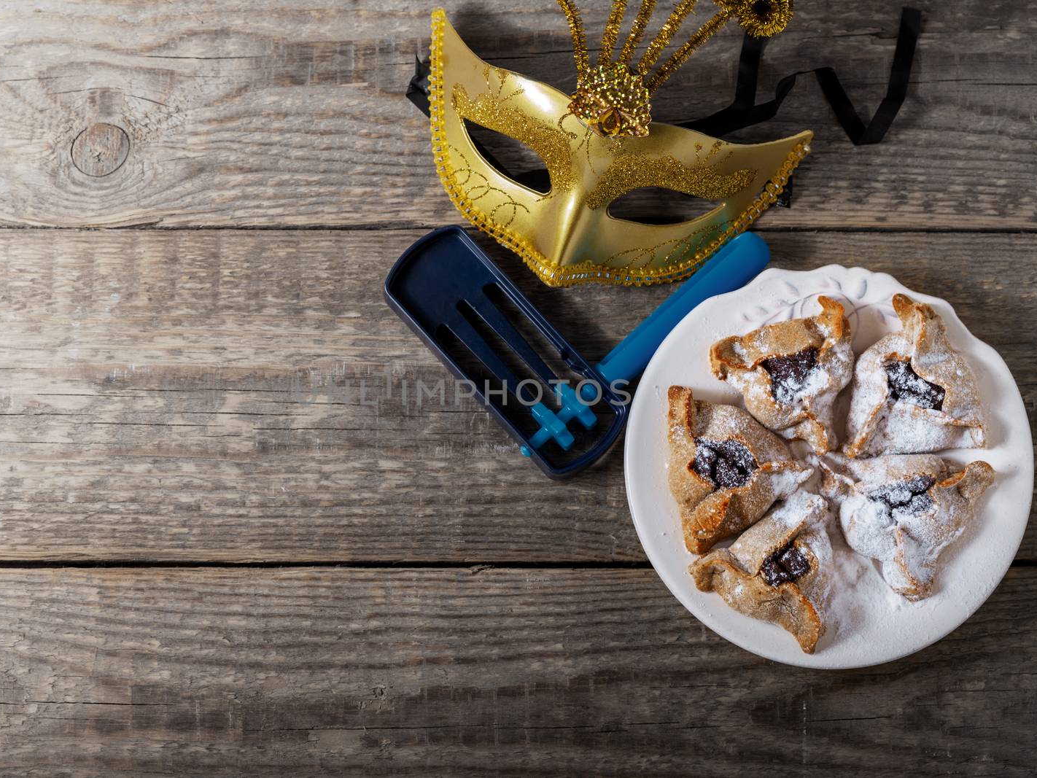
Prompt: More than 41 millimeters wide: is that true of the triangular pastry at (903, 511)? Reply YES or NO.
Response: YES.

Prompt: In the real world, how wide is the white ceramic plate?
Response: 199 millimeters.

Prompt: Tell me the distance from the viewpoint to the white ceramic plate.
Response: 518 millimeters.

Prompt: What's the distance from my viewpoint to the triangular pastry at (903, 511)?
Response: 498 millimeters.

